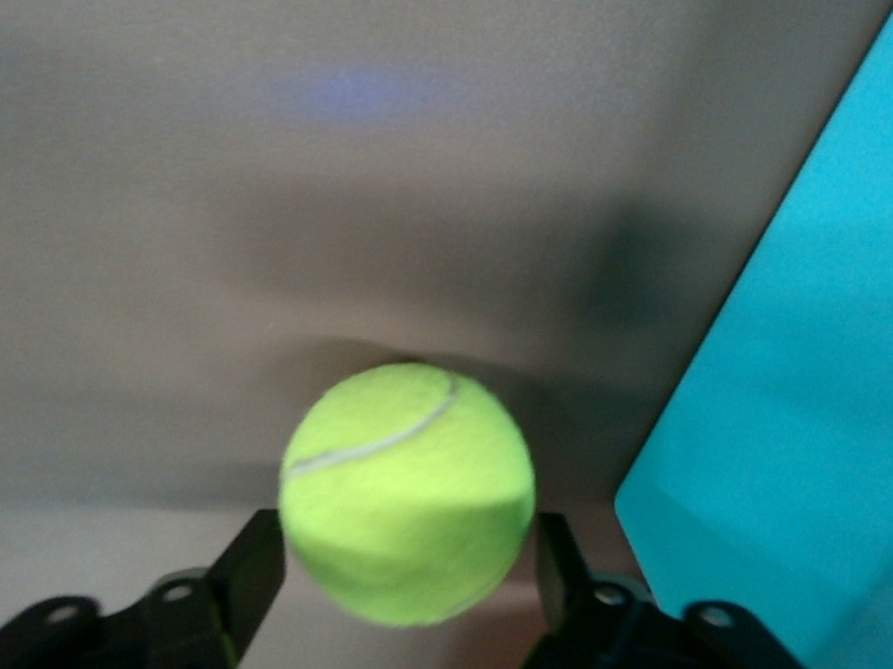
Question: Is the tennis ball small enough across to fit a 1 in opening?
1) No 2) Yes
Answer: 1) No

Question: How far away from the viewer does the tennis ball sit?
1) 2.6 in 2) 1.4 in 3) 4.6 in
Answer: 3) 4.6 in

